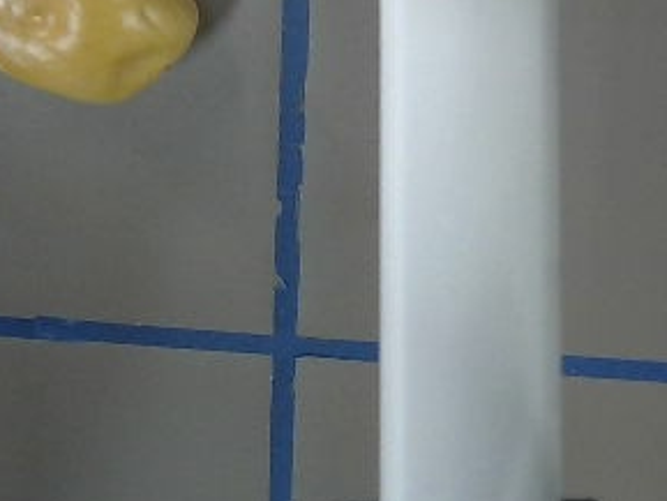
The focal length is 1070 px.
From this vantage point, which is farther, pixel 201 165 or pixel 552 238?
pixel 201 165

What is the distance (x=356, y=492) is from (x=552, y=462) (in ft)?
1.149

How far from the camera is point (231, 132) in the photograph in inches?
15.83

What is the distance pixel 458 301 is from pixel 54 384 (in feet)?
1.184

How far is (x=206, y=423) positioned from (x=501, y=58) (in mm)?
361

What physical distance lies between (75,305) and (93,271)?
1.9cm

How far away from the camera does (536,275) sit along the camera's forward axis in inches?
5.21

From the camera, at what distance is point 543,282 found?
133mm

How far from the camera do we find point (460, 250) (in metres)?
0.131

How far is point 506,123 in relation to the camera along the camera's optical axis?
0.128 metres

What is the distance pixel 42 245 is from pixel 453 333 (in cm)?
32.7

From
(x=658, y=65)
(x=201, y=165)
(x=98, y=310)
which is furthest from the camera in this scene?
(x=98, y=310)

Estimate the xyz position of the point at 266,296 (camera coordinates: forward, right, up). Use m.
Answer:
(0.434, -0.027, -0.018)

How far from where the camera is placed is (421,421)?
135mm

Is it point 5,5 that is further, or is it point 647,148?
point 647,148

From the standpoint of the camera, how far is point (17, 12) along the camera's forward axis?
337mm

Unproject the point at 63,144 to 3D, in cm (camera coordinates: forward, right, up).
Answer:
(41.1, -10.2, 4.1)

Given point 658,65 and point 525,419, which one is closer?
point 525,419

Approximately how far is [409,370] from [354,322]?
0.301 m

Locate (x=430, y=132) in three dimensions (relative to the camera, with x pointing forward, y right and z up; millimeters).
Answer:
(130, 12, 14)

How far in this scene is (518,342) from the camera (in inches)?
5.21

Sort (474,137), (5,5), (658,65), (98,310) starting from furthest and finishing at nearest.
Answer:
(98,310)
(658,65)
(5,5)
(474,137)

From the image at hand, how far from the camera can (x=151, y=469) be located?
48.1 centimetres
